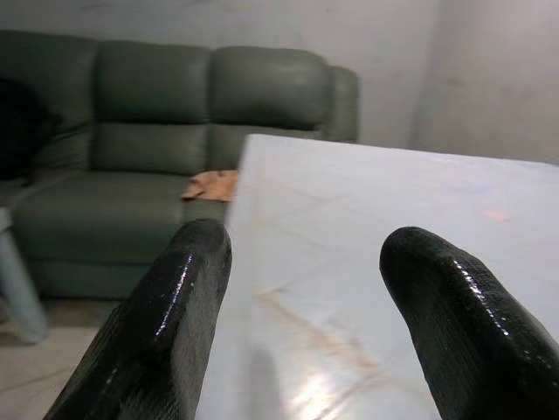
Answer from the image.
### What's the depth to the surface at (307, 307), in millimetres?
approximately 300 millimetres

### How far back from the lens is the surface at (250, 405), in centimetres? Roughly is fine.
approximately 21 centimetres

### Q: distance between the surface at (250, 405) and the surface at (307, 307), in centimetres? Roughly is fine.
approximately 10 centimetres

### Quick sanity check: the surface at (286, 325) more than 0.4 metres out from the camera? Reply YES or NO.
NO

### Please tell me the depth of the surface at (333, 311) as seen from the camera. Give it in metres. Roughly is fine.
approximately 0.30 metres

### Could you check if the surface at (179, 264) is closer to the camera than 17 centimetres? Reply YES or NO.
YES

